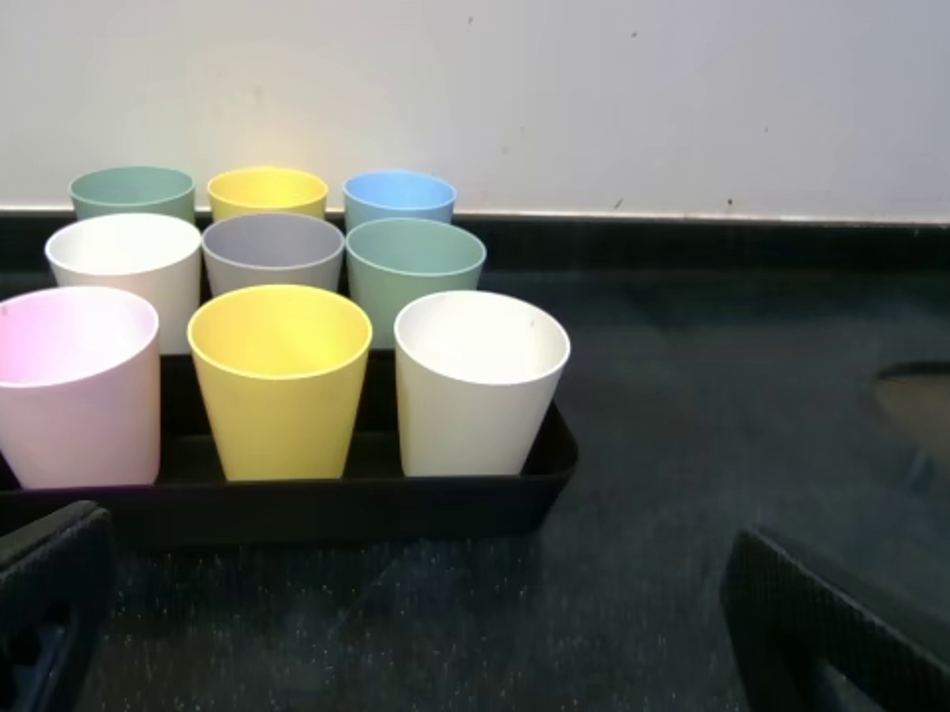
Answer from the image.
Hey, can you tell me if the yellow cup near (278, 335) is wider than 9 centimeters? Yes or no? No
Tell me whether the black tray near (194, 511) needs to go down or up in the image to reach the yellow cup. up
